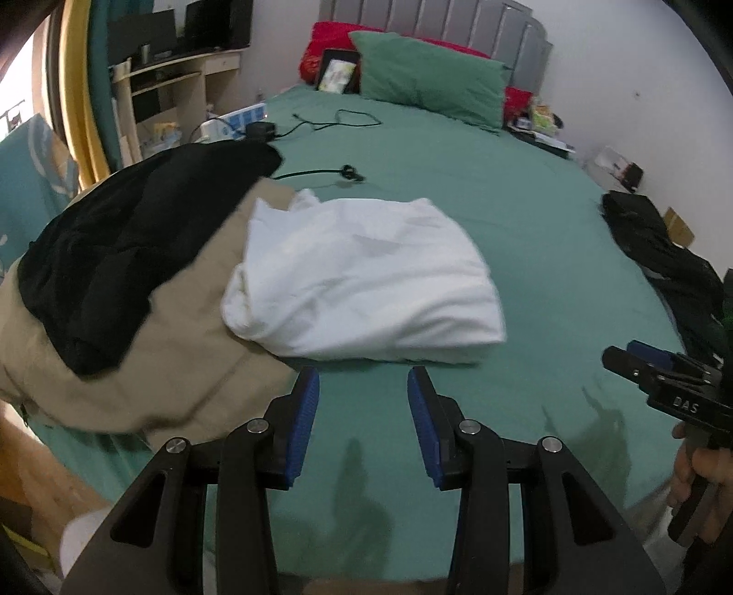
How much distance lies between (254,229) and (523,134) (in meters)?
1.332

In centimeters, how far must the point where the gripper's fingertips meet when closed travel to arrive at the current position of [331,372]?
9.5

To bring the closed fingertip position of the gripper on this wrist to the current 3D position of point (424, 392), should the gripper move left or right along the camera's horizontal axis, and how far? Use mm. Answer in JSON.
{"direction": "right", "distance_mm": 23}

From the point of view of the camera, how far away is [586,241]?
17.87 inches

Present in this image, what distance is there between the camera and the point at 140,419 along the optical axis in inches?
4.57

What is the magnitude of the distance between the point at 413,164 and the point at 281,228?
0.387 meters

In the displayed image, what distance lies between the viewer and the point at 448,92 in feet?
2.867

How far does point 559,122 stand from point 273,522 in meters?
1.838

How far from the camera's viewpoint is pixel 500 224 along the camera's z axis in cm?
41.1

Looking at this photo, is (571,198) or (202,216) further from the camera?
(571,198)

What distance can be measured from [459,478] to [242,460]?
0.192 feet

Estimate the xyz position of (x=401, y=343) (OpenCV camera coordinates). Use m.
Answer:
(0.031, 0.034, 0.216)

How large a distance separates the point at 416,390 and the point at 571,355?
27.3cm

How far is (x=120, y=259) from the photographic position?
0.142 meters

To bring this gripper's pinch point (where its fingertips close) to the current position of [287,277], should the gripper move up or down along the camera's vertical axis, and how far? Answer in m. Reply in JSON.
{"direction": "up", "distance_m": 0.051}

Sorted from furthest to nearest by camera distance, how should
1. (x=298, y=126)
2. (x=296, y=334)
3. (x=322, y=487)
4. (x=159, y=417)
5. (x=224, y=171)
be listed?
(x=298, y=126) → (x=224, y=171) → (x=296, y=334) → (x=322, y=487) → (x=159, y=417)

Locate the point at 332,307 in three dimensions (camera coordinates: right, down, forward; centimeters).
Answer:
(-2.2, 0.6, 21.4)

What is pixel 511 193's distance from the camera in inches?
20.14

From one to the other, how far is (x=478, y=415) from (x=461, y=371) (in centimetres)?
4.4

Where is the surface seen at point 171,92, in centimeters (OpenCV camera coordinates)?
(-112.6, -123.2, 103.8)

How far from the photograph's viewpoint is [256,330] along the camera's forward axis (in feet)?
0.592

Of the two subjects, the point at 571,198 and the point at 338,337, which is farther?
the point at 571,198

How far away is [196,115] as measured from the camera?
114.1 cm

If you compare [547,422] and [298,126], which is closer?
[547,422]

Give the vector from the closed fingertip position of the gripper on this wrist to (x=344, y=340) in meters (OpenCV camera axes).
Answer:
(-0.012, -0.005, 0.075)

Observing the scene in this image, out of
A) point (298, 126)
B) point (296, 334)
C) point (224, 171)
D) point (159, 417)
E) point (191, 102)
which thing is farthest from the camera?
point (191, 102)

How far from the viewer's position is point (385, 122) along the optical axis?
719mm
